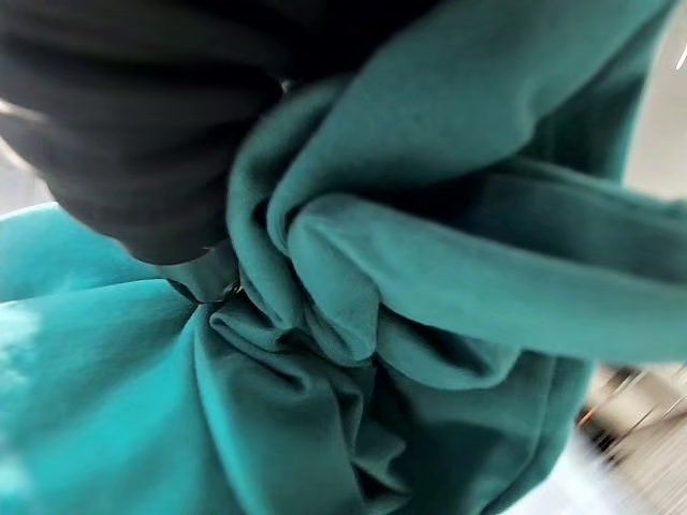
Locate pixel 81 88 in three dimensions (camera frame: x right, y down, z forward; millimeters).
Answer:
(-40, -30, 54)

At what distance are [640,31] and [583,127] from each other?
17mm

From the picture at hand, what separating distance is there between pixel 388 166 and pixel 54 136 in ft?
0.20

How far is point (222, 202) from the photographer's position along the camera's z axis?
3.23 inches

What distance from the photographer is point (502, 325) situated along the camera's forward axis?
72mm

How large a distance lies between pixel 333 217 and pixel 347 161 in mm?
11

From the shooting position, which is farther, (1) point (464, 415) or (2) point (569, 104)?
(1) point (464, 415)

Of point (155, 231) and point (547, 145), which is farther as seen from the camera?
point (155, 231)

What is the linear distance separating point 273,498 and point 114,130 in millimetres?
84

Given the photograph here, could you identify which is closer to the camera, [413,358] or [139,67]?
[139,67]

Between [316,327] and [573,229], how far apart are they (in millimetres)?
53

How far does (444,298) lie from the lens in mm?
73

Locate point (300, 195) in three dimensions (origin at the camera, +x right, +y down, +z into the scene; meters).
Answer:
(-0.006, -0.017, 0.075)

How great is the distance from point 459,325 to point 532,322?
14 mm

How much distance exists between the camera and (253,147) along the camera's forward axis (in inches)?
2.80

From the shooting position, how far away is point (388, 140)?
0.194 ft

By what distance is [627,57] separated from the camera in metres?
0.06

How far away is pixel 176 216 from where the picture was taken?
0.269 feet

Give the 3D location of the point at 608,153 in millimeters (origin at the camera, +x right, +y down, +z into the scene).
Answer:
(51, -22, 62)

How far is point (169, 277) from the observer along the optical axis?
9.0 cm

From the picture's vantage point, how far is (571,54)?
5.2cm
